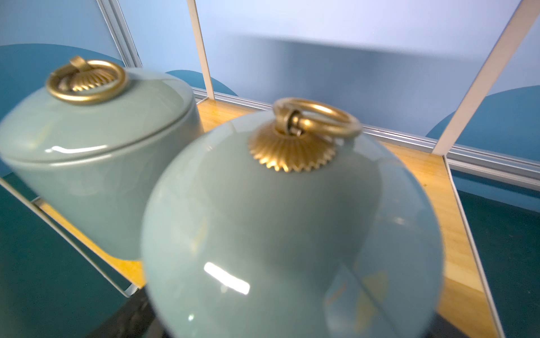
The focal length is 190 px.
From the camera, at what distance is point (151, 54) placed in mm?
534

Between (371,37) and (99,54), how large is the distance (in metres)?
0.655

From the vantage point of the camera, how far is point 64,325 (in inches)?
8.90

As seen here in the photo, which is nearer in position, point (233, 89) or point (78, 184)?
point (78, 184)

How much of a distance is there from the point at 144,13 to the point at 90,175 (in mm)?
595

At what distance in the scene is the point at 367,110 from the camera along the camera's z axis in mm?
373

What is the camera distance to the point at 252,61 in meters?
0.419

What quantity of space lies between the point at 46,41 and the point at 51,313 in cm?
51.3

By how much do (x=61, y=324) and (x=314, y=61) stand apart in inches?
20.25

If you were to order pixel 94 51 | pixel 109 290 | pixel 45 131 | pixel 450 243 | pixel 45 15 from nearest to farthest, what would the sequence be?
pixel 45 131 < pixel 450 243 < pixel 109 290 < pixel 45 15 < pixel 94 51

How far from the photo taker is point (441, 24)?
0.889 ft

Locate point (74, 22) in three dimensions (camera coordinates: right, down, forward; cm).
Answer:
(-46.0, -31.9, 43.0)

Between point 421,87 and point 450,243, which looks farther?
point 421,87

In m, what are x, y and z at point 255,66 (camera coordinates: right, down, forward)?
(-0.032, -0.217, 0.423)

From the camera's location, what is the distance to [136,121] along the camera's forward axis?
0.081 m

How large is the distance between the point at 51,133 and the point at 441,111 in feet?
1.519

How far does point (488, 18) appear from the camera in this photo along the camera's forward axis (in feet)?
0.821

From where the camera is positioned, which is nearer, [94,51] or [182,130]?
[182,130]

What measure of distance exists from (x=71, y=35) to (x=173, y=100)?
1.989 ft

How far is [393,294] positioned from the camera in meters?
0.053

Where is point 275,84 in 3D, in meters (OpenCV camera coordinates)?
(0.011, -0.179, 0.426)

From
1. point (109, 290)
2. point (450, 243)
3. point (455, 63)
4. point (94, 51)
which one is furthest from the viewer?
point (94, 51)

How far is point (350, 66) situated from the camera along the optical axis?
0.346 m
